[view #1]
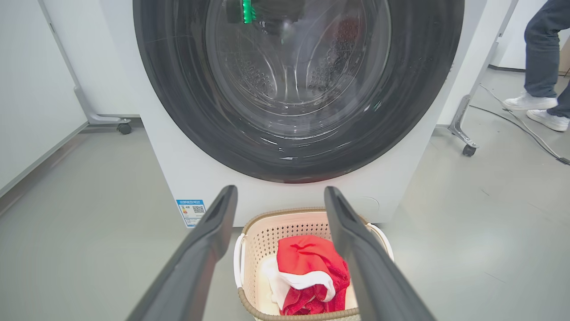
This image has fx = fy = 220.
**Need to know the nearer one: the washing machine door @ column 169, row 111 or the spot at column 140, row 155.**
Should be the washing machine door @ column 169, row 111.

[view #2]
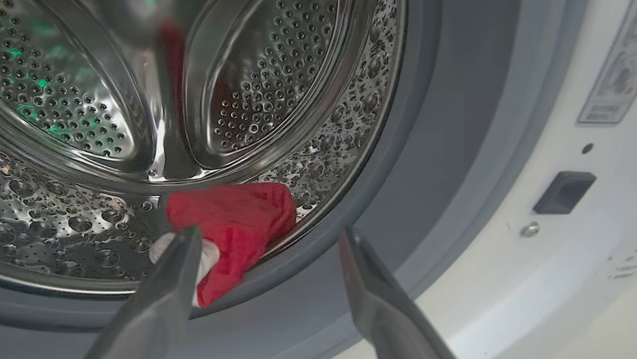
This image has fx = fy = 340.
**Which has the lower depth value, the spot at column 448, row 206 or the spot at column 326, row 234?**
Closer: the spot at column 448, row 206

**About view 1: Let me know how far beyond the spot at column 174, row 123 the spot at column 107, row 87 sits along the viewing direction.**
By about 0.427 m.

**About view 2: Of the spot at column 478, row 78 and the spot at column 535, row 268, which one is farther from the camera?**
The farther one is the spot at column 535, row 268.

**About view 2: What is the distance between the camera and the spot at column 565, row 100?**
I'd estimate 0.113 m.

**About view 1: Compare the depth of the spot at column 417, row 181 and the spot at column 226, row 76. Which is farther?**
The spot at column 417, row 181 is the more distant one.

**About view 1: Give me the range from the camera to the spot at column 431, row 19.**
That's 0.298 m.

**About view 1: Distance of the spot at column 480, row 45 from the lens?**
The spot at column 480, row 45 sits about 0.841 m away.

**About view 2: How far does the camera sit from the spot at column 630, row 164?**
About 0.139 m.

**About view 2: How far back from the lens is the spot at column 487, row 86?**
It's 0.100 m away.

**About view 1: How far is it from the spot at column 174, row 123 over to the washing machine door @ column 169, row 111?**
0.047 m or so.

